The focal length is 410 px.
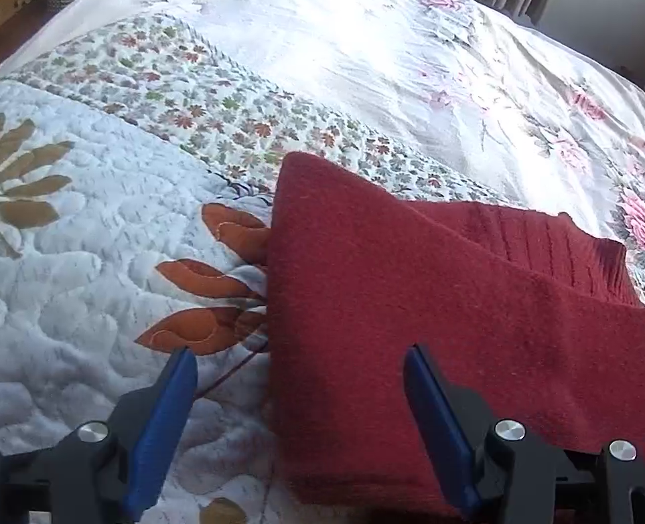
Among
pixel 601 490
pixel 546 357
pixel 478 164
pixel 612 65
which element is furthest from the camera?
pixel 612 65

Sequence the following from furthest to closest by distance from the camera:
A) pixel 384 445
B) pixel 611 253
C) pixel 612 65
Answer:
1. pixel 612 65
2. pixel 611 253
3. pixel 384 445

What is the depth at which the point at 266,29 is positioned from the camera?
25.83 inches

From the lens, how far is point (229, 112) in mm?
286

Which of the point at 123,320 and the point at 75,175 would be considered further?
the point at 75,175

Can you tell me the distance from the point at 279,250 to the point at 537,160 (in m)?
0.610

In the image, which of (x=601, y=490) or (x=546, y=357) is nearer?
(x=601, y=490)

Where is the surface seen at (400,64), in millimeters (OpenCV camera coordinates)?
(144, -353, 672)

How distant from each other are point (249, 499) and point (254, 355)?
6.2 cm

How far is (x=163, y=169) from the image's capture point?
0.703 ft

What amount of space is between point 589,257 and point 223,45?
2.036ft

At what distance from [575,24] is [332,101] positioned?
1.406 m

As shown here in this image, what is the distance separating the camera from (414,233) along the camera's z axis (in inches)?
7.64

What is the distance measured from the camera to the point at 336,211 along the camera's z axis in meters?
0.190

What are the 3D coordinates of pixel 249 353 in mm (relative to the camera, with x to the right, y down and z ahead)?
(-30, 38, 167)

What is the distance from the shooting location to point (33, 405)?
128 millimetres

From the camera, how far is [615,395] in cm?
16.9

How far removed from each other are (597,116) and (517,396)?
86.3 centimetres

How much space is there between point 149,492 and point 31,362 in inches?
4.12

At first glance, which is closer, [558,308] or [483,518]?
[483,518]

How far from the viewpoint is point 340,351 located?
0.154m

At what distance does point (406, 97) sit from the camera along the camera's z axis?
0.630 meters

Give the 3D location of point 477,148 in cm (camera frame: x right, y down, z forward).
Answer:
(24.0, -17.3, 58.8)
